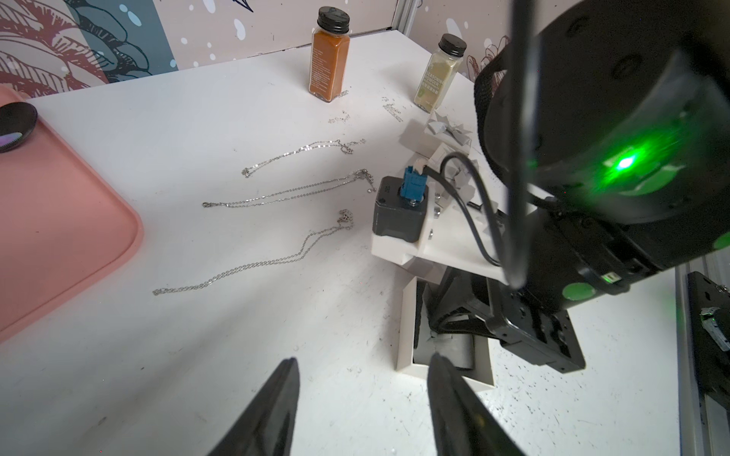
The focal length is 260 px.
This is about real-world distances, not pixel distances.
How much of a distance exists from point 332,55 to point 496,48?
0.460 metres

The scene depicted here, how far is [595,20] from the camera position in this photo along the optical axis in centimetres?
8.4

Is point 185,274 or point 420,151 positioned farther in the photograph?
point 420,151

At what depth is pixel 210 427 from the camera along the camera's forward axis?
17.3 cm

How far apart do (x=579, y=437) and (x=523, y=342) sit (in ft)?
0.573

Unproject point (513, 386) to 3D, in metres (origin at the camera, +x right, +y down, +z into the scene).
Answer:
(0.139, 0.142, 0.238)

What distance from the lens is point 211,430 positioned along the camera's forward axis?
0.172 meters

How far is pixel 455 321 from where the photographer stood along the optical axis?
0.221 metres

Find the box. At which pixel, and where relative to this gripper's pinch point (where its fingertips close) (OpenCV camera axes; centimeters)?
(404, 335), offset (3.6, 4.3, 13.3)

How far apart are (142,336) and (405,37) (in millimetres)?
747

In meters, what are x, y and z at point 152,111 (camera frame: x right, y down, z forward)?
(-0.256, -0.126, 0.311)

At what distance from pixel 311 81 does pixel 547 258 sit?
383 mm

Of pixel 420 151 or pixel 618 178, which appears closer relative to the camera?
pixel 618 178

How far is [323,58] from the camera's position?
36.4 centimetres

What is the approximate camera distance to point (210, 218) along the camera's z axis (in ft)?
0.835

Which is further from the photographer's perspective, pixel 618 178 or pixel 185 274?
pixel 185 274

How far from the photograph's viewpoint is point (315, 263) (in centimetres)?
25.7

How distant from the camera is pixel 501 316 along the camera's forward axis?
0.141 meters
